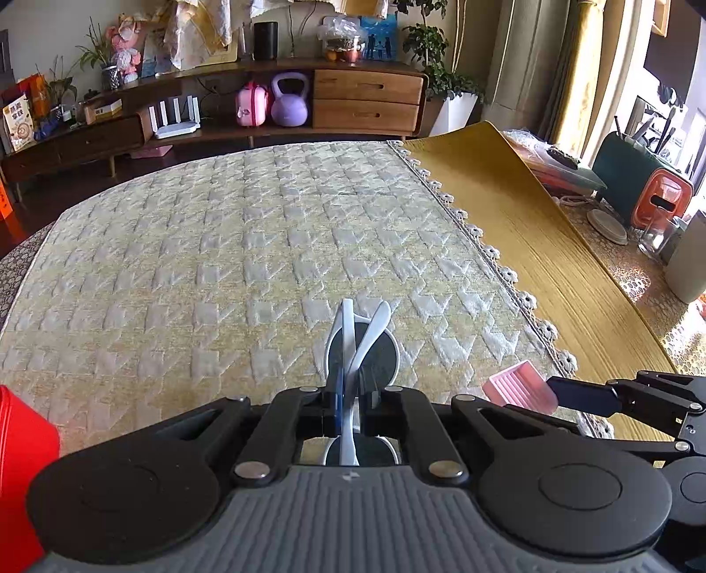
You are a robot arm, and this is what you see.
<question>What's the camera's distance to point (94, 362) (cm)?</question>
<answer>19.8 centimetres</answer>
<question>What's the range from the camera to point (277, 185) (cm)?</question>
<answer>38.0 centimetres</answer>
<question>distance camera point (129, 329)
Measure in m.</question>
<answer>0.224 metres</answer>
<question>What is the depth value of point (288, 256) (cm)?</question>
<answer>29.5 centimetres</answer>
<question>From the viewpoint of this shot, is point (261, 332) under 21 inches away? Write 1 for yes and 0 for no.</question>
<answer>1</answer>
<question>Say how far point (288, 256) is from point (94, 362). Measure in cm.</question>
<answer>19.5 centimetres</answer>
